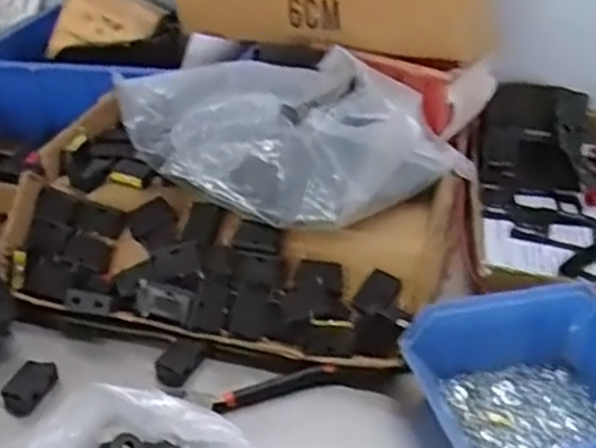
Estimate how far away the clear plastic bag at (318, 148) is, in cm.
57.0
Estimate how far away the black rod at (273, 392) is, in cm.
49.5
